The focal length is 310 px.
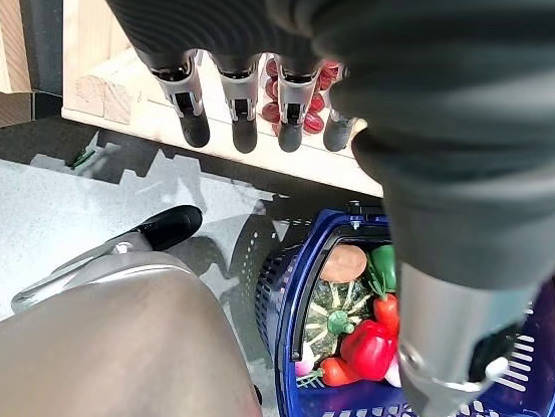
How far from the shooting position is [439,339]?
6.9 centimetres

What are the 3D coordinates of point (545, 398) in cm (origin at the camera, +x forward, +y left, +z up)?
(45.0, -38.4, -27.3)

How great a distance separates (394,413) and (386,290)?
16.9 cm

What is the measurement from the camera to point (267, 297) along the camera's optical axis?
1.523ft

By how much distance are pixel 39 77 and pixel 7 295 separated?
51.3cm

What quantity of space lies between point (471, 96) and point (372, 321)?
52.5 cm

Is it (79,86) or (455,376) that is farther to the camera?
(79,86)

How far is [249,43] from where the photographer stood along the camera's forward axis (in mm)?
80

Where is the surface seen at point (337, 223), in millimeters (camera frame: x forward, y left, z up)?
(352, -67, -17)

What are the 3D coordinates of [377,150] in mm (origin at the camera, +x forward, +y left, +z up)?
(61, -19, 11)

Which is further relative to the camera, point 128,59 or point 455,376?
point 128,59

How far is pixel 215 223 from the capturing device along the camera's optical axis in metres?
0.643

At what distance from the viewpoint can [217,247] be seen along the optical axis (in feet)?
2.109

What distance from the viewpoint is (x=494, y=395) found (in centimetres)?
48.0

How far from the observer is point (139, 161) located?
0.604 metres

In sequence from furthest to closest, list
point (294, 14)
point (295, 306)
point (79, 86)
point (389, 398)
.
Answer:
point (389, 398) → point (295, 306) → point (79, 86) → point (294, 14)

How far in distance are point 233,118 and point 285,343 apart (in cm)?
25.2

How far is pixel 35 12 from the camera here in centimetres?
20.6

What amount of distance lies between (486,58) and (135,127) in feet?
0.698

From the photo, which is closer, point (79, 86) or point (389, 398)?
point (79, 86)

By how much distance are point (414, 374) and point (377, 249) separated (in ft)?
1.439

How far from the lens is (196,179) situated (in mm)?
636

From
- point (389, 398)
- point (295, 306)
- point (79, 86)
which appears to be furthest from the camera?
point (389, 398)
